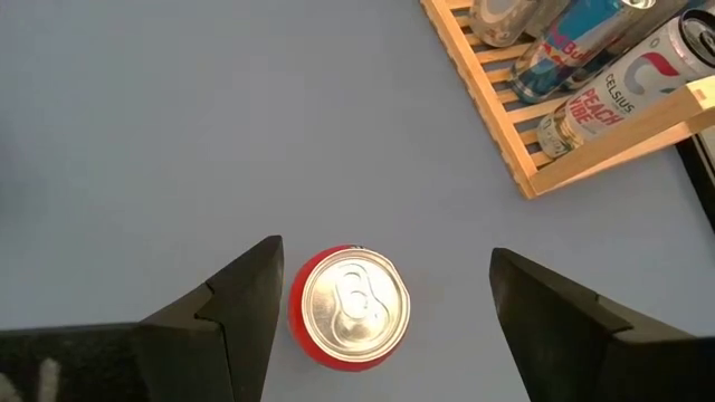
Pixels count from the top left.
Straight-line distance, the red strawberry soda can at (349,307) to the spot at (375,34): 32.4 cm.
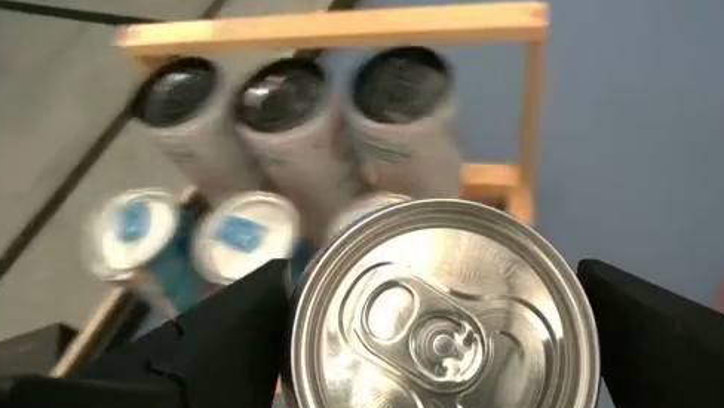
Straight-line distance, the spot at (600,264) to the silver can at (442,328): 3.7 cm.
